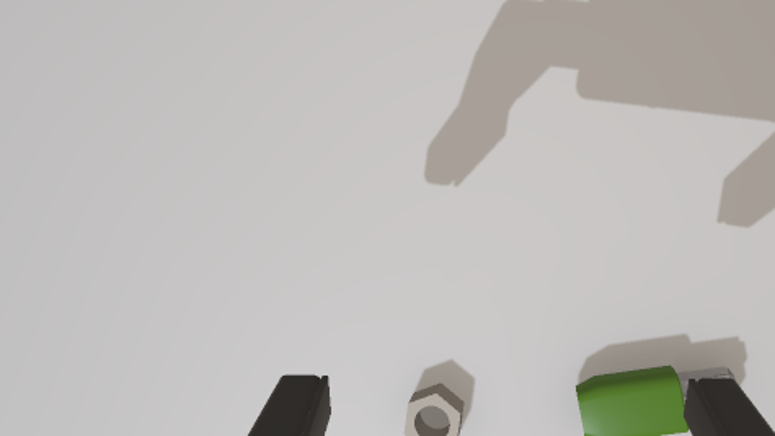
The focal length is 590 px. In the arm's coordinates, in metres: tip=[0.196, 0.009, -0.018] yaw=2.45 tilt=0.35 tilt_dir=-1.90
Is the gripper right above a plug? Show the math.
Plug: at (638, 402)
Where the gripper would land: (516, 329)
Gap right in the picture ≈ 0.035 m
Gap up in the picture ≈ -0.015 m
Picture right, in the arm's axes = (cos(yaw), sin(yaw)) = (cos(2.45), sin(2.45)) = (-0.770, 0.638)
Picture up, in the arm's axes = (-sin(yaw), cos(yaw)) = (-0.638, -0.770)
Move = gap right × picture right + gap up × picture up = 0.035 × (-0.770, 0.638) + (-0.015) × (-0.638, -0.770) = (-0.017, 0.034) m
New position = tip + move = (0.196, 0.009) + (-0.017, 0.034) = (0.179, 0.043) m
Distance to move = √((-0.017)² + 0.034²) = 0.038 m
Lined up (within 0.02 m)? 0.038 ≥ 0.02, so no
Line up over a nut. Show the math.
Nut: at (426, 431)
Where the gripper would land: (516, 329)
Gap right in the picture ≈ -0.027 m
Gap up in the picture ≈ -0.032 m
Picture right, in the arm's axes = (cos(yaw), sin(yaw)) = (cos(2.45), sin(2.45)) = (-0.770, 0.638)
Picture up, in the arm's axes = (-sin(yaw), cos(yaw)) = (-0.638, -0.770)
Move = gap right × picture right + gap up × picture up = -0.027 × (-0.770, 0.638) + (-0.032) × (-0.638, -0.770) = (0.041, 0.007) m
New position = tip + move = (0.196, 0.009) + (0.041, 0.007) = (0.237, 0.016) m
Distance to move = √(0.041² + 0.007²) = 0.042 m
Lined up to begin with (within 0.02 m)? 0.042 ≥ 0.02, so no
